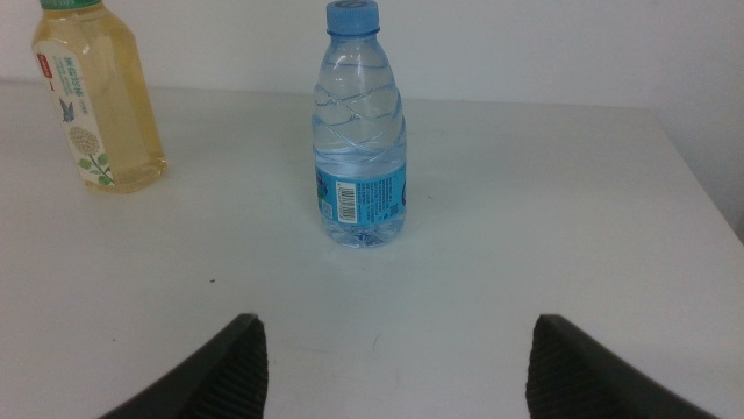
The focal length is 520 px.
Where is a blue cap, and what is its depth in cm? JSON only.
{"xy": [344, 18], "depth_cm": 31.0}
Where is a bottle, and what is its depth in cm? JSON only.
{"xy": [357, 115], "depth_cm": 33.0}
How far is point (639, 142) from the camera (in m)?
0.543
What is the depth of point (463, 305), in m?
0.344
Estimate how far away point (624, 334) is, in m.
0.321
